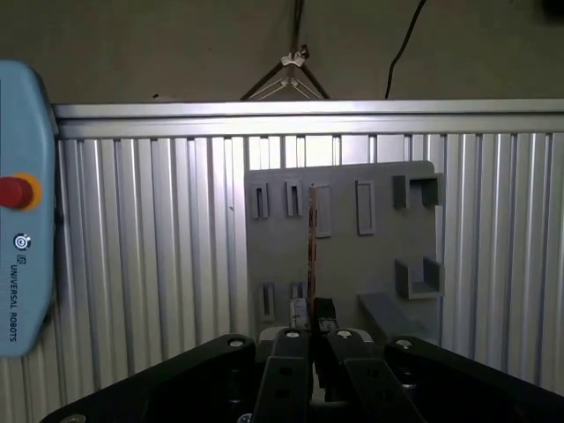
Out of point (42, 76) and the grey holder tray @ (352, 265), the one further from the camera is point (42, 76).
The extra depth of point (517, 25) over point (474, 268) is 0.733m.
Comparing how far point (543, 311) and the blue teach pendant @ (22, 238) are from the camera, the farther is point (543, 311).
Point (185, 57) sits 1.103m from the camera.
The camera is separated from point (126, 94) by 1.110m.
Point (322, 153) is at a depth of 0.379m.
